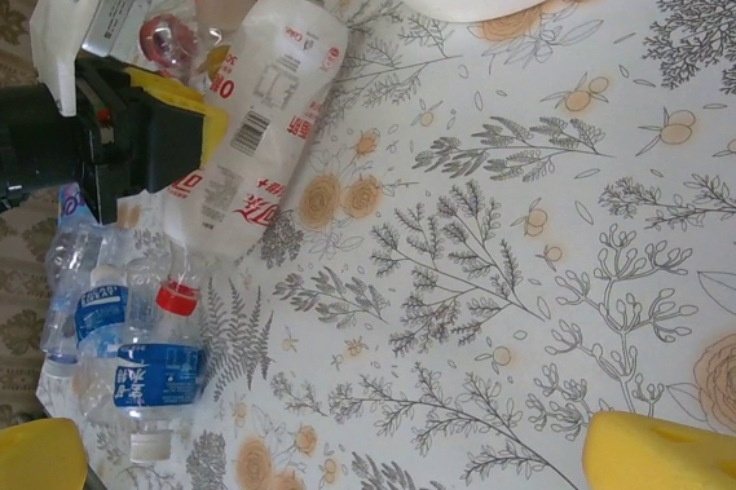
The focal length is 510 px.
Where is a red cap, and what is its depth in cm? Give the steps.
Position in the image: (176, 299)
Opposite edges: (159, 292), (196, 305)
Span in the image = sqrt((196 - 159)^2 + (305 - 292)^2) = 39 px
True span: about 2.8 cm
Depth = focal length * true span / span in the image = 510 * 2.8 / 39 = 36.6 cm
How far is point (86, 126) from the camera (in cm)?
26.6
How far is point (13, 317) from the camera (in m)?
0.735
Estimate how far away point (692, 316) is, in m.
0.194
